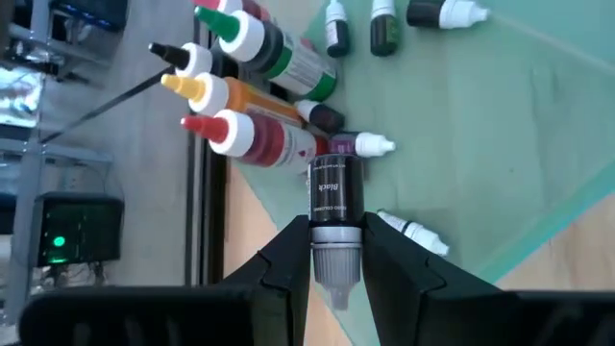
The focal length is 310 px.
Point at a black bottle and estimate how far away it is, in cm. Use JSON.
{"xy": [382, 25], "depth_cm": 21.7}
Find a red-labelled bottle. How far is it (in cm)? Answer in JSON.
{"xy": [267, 143], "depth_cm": 19.6}
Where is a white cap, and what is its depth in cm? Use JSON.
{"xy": [233, 147], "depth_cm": 18.3}
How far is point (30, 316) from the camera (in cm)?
3.5
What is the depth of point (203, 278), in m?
0.309
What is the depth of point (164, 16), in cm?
221.2
